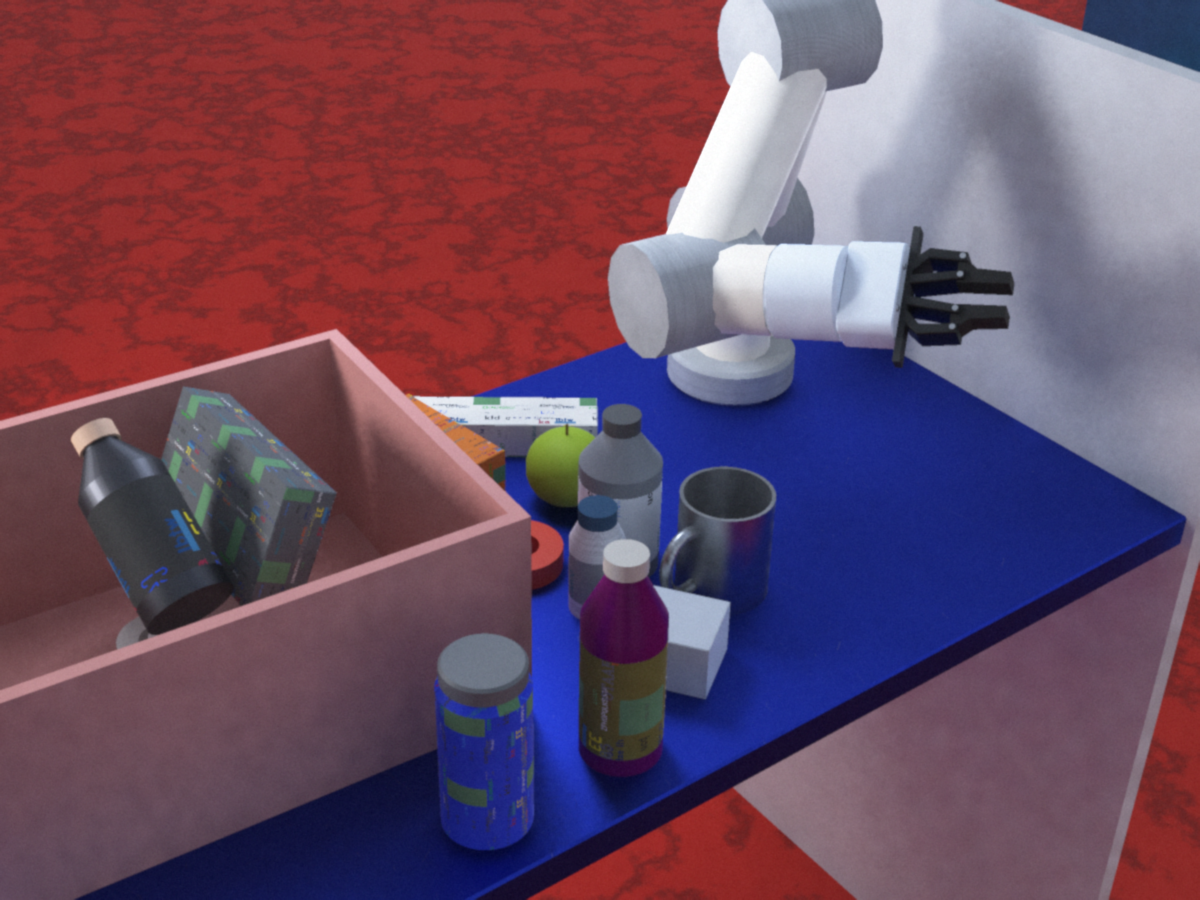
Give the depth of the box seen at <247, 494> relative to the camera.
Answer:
1.11 m
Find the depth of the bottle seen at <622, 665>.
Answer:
1.08 m
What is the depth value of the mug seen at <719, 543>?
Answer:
1.25 m
